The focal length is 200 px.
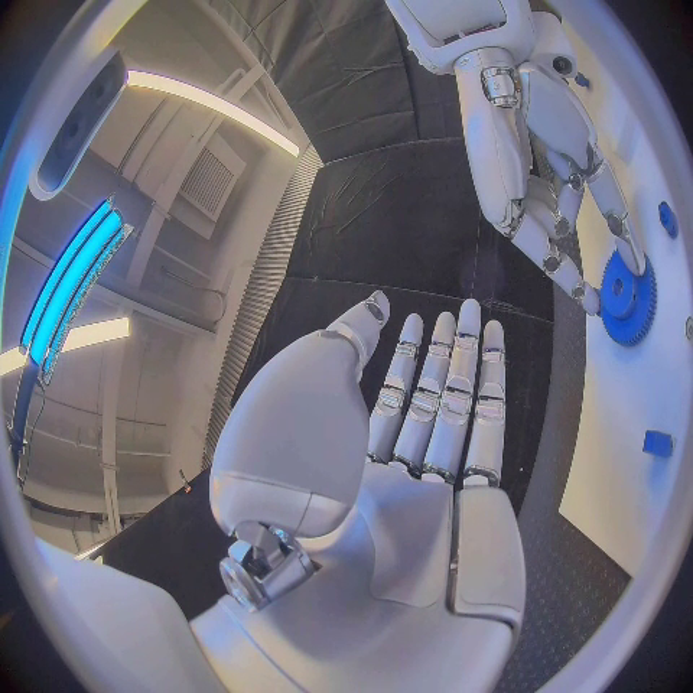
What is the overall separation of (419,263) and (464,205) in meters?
0.280

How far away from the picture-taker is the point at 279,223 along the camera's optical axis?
1377 mm

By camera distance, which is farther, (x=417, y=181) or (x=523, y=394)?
(x=417, y=181)

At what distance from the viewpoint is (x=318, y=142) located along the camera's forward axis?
3.390ft

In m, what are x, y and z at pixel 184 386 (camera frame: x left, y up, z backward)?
(1.576, -0.298, -1.453)

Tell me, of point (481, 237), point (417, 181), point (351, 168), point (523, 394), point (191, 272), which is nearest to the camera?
point (523, 394)

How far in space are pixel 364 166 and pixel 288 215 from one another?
0.678 metres

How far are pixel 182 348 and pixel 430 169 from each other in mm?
2179

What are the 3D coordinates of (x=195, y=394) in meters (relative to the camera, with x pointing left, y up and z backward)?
(1.472, -0.366, -1.507)

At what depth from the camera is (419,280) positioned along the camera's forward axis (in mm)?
657

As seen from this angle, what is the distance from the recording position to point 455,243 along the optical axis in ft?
1.994

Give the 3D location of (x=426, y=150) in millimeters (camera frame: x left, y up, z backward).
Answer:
(-392, 798, -751)

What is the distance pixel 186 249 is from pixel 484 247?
2205mm

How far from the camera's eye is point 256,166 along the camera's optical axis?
63.75 inches

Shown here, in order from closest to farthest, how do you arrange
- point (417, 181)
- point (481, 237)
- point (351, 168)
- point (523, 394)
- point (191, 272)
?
point (523, 394), point (481, 237), point (417, 181), point (351, 168), point (191, 272)

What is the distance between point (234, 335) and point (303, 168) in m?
1.283

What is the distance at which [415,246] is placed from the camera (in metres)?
0.690

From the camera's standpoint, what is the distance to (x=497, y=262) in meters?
0.517

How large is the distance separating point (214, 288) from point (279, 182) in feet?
3.394

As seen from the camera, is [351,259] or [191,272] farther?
[191,272]

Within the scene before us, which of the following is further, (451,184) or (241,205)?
(241,205)

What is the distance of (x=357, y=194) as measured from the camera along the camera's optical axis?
36.05 inches

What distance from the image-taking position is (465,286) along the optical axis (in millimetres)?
566
